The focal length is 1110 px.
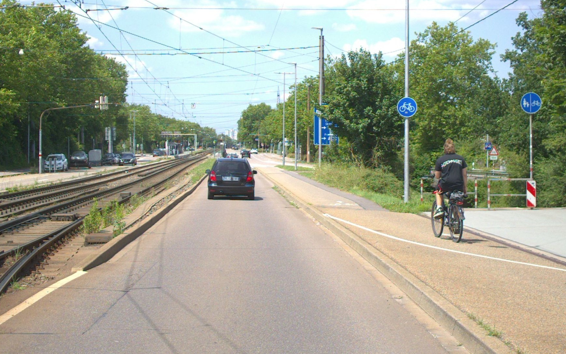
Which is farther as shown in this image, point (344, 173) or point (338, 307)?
point (344, 173)

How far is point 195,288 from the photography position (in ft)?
42.1

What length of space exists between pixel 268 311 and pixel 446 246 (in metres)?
7.77

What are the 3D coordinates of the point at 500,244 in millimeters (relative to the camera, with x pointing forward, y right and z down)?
(19623, 3839, 1180)

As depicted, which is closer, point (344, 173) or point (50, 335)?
point (50, 335)

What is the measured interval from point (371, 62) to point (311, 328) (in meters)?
41.3

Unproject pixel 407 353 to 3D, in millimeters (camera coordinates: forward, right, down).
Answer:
(8552, 954, 1350)

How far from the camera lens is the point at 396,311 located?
439 inches

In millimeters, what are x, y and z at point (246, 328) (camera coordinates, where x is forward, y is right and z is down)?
(9708, -318, 1314)

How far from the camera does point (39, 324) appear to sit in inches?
380

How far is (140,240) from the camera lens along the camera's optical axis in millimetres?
20449

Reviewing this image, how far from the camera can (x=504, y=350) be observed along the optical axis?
318 inches

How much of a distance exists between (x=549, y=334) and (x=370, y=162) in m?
41.4

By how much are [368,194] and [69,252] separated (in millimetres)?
22241

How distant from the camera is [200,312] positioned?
419 inches

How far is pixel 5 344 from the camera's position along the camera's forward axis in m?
8.76

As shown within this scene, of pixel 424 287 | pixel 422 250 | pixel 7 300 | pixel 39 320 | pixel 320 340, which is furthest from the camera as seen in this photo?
pixel 422 250

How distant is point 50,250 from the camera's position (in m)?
17.8

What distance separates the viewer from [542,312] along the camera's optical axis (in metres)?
10.4

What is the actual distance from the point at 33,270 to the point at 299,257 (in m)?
4.20

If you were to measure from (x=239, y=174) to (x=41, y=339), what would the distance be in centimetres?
3148

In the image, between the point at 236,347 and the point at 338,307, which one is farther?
the point at 338,307

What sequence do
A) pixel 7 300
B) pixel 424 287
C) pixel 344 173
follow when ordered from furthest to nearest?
pixel 344 173, pixel 424 287, pixel 7 300
